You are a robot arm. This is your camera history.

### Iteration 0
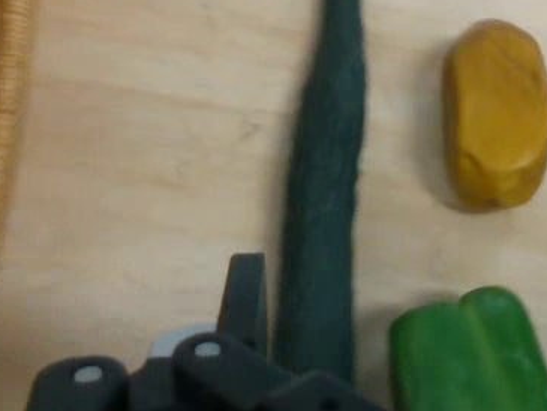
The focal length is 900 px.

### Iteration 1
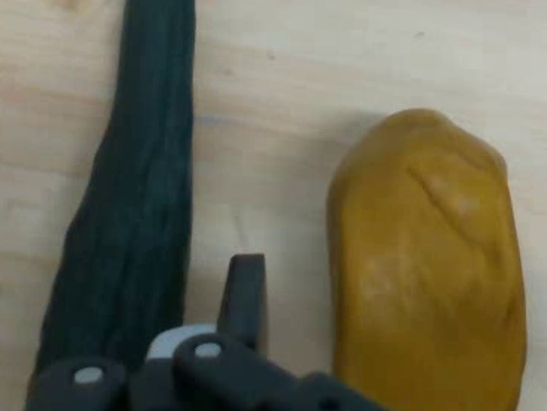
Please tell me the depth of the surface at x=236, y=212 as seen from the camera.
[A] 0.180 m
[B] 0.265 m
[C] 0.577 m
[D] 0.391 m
[B] 0.265 m
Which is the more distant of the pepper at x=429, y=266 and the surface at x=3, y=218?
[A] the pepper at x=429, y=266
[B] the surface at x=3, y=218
[B] the surface at x=3, y=218
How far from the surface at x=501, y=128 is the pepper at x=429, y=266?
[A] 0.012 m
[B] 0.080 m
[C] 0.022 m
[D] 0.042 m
[B] 0.080 m
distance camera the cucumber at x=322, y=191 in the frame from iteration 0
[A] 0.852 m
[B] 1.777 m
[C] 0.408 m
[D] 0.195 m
[C] 0.408 m

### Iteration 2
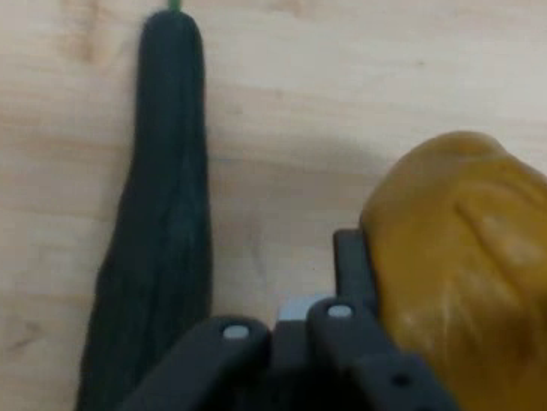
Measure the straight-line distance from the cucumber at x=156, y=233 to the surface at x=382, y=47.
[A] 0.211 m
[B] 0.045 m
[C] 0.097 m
[C] 0.097 m
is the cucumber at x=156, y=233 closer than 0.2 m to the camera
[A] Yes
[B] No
[B] No
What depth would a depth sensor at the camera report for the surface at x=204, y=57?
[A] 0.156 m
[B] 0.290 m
[B] 0.290 m
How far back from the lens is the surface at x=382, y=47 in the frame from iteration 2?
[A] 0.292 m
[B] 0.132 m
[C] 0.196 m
[A] 0.292 m
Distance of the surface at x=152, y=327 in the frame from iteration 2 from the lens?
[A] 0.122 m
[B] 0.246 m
[B] 0.246 m

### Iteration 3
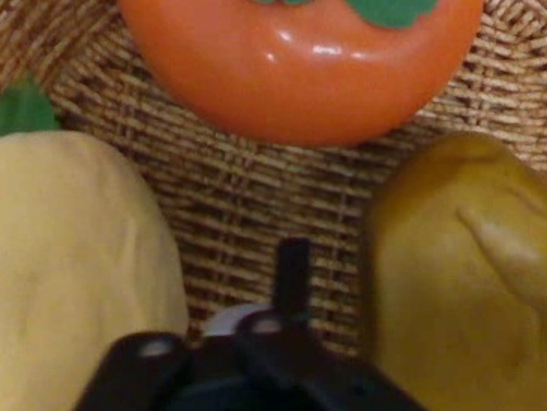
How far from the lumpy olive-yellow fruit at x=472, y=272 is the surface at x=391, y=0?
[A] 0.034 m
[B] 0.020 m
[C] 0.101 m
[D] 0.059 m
[D] 0.059 m
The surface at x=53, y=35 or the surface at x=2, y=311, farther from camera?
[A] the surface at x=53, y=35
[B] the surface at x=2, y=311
[A] the surface at x=53, y=35
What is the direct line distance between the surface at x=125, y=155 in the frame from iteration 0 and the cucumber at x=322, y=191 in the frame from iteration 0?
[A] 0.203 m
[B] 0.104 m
[B] 0.104 m
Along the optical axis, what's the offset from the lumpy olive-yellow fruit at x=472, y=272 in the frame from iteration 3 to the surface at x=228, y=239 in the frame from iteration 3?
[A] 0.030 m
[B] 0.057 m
[B] 0.057 m
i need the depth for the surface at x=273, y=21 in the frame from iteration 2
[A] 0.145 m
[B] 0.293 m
[B] 0.293 m
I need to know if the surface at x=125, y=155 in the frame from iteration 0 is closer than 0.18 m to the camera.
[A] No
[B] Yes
[A] No
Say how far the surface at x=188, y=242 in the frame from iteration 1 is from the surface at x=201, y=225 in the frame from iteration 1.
0.021 m
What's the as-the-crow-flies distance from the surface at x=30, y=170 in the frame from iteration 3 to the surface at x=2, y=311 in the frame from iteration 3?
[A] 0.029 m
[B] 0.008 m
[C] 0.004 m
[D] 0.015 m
[A] 0.029 m
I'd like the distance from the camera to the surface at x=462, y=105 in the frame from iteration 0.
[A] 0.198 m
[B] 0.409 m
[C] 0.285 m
[B] 0.409 m
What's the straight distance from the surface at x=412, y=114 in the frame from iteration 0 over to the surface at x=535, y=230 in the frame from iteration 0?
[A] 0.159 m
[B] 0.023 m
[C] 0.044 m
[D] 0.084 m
[D] 0.084 m
